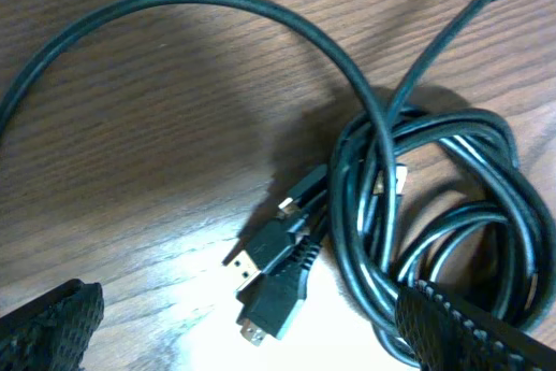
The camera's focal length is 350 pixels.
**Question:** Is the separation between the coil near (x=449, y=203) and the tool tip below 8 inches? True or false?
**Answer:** True.

